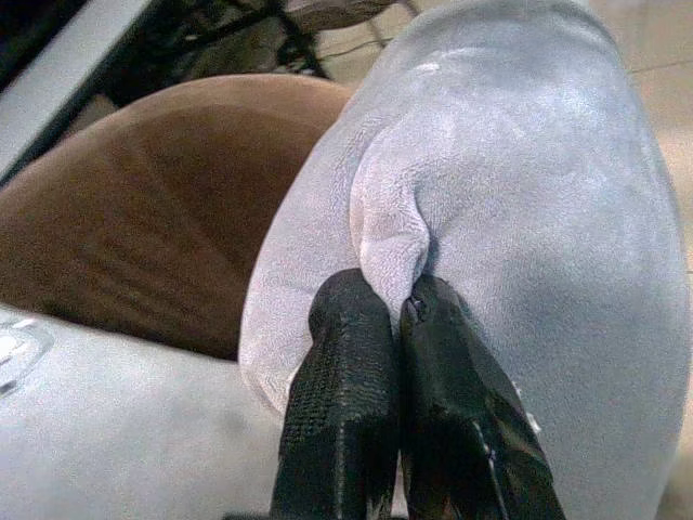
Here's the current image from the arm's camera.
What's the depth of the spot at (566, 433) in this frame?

Somewhere near 0.098 metres.

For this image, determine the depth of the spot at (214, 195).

Around 0.532 metres.

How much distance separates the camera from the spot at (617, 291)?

I'd estimate 0.110 metres.

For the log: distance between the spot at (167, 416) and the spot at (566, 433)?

That's roughly 0.343 metres.

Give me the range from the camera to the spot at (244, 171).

Approximately 0.512 metres.

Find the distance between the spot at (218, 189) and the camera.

Looks like 0.528 metres.

